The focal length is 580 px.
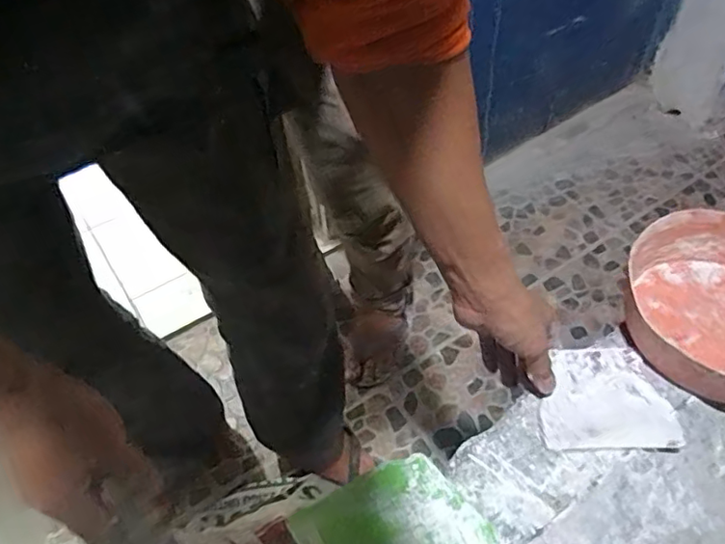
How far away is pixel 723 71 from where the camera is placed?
4.606 feet

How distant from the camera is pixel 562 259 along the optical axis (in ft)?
4.195

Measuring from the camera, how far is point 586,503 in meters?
0.489

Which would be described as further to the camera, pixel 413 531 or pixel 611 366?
pixel 611 366

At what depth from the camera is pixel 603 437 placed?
51.6cm

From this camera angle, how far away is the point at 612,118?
1.563m

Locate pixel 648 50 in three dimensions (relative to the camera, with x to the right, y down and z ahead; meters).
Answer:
(0.769, -0.594, 1.513)

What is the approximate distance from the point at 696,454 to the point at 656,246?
22.2 centimetres

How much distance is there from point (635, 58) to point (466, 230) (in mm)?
1365

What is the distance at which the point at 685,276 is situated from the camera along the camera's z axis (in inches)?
25.06

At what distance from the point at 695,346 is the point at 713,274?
0.373ft

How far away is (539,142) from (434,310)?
636mm

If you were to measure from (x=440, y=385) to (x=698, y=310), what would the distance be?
55.2 cm

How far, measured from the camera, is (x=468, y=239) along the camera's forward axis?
0.447 m

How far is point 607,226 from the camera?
1.333m

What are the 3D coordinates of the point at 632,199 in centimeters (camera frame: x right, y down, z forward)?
(66.2, -17.8, 138.0)

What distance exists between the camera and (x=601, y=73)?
4.960ft

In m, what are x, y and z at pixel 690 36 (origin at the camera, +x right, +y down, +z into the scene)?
(0.882, -0.633, 1.504)

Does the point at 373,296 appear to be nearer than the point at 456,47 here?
No

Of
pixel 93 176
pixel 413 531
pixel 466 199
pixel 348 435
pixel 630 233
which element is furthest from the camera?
pixel 630 233

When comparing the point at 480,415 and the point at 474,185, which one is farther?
the point at 480,415

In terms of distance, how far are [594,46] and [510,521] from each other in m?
1.358

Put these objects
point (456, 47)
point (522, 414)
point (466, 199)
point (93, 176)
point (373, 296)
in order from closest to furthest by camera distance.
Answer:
1. point (456, 47)
2. point (466, 199)
3. point (522, 414)
4. point (93, 176)
5. point (373, 296)
